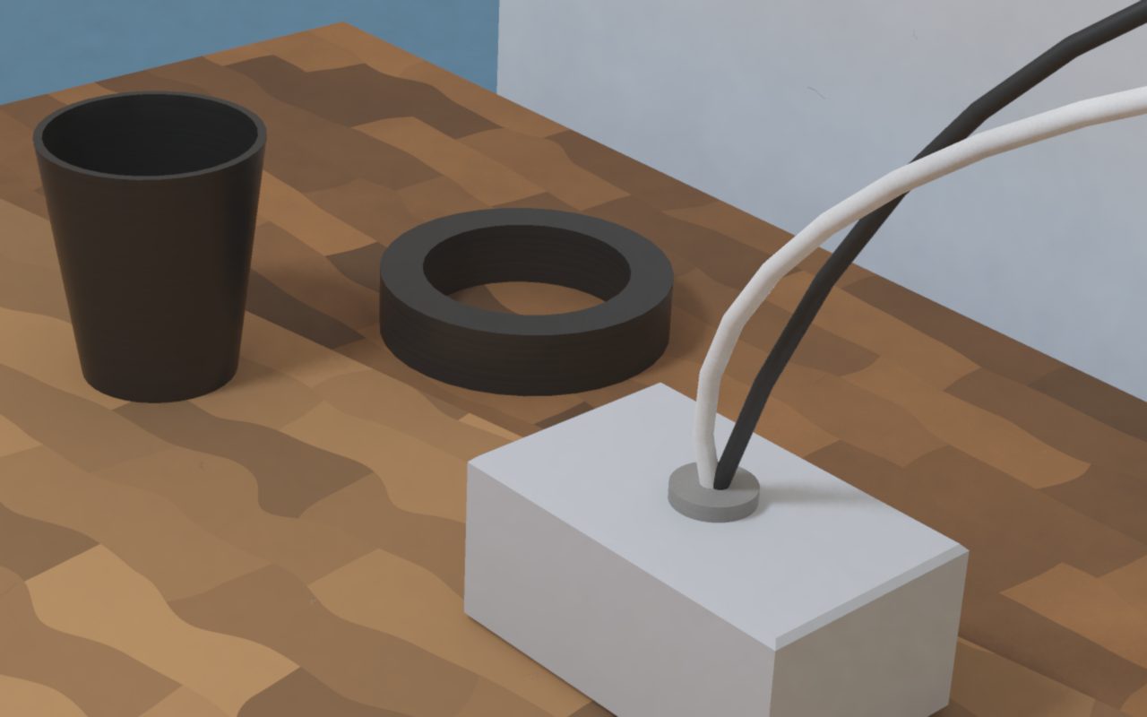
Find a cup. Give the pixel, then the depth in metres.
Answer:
(154, 236), 0.803 metres

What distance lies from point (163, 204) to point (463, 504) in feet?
0.450

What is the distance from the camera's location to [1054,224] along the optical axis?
1.028 m

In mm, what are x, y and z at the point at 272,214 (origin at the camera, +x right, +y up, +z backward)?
(-120, 58, -987)

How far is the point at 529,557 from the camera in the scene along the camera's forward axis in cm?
69.9

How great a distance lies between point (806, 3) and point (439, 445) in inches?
14.43

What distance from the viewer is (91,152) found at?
0.852m

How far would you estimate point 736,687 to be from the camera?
646mm

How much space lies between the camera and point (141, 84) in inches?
43.49

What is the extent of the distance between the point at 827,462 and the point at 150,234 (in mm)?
237

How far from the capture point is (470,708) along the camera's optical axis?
693 mm

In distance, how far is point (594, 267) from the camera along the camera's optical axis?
0.928m

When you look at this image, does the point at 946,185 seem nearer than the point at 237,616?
No

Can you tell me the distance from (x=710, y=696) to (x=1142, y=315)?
416 mm

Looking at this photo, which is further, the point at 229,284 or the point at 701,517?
the point at 229,284

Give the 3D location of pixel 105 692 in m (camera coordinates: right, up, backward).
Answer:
(-0.132, -0.094, -0.693)

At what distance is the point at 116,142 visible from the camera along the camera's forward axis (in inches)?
33.75

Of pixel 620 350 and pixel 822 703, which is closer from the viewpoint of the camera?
pixel 822 703
